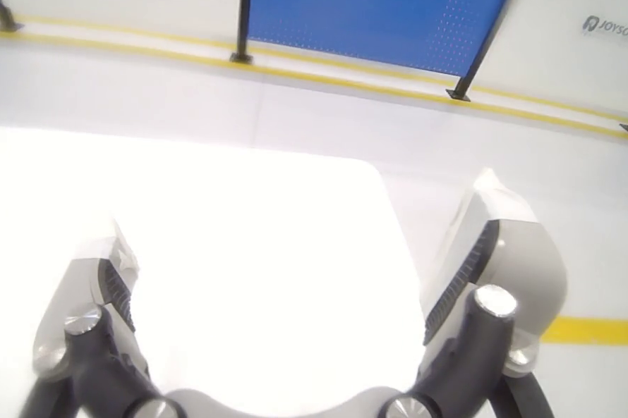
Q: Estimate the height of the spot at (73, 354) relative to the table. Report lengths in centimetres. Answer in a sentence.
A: It's 20 cm up.
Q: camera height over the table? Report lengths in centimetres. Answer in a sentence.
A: It's 28 cm up.
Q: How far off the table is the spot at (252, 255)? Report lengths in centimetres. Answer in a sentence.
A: Its height is 0 cm.
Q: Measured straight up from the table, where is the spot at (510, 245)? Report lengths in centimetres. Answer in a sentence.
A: Its height is 22 cm.
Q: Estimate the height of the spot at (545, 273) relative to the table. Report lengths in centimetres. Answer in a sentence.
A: It's 22 cm up.
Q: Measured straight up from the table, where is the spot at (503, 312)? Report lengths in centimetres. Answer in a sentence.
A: Its height is 22 cm.
